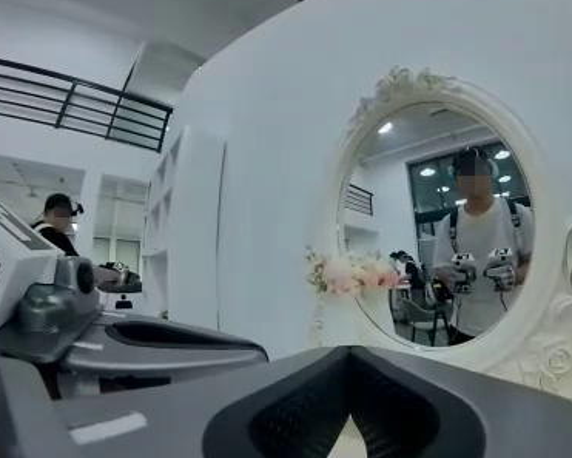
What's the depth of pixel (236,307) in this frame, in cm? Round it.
104 centimeters
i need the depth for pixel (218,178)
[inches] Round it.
51 inches
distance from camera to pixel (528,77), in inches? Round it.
10 inches
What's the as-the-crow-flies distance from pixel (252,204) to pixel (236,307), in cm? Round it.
46 centimeters
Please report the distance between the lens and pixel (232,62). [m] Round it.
1.62 meters
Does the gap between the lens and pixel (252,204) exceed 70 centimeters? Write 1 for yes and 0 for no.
1
